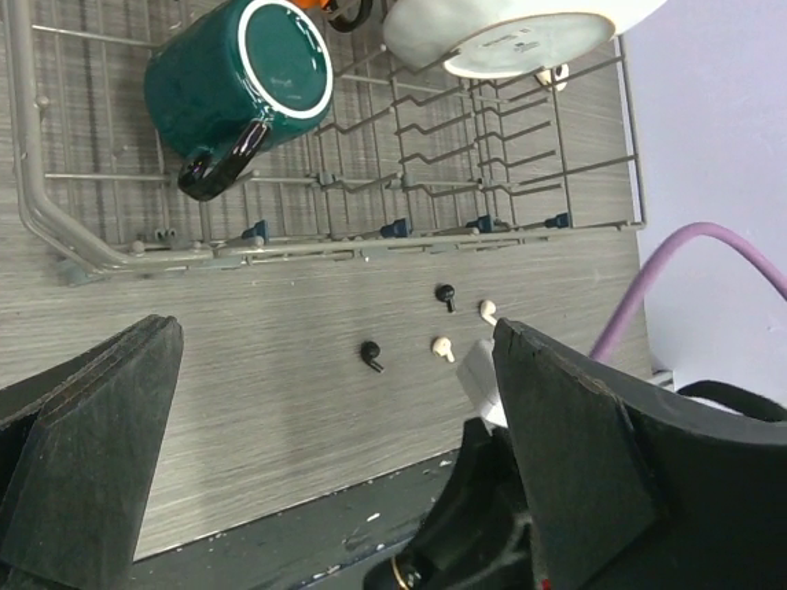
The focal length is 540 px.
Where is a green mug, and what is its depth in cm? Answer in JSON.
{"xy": [239, 85], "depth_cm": 28.1}
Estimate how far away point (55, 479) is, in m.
0.085
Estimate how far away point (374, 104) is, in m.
0.503
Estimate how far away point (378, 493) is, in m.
0.464
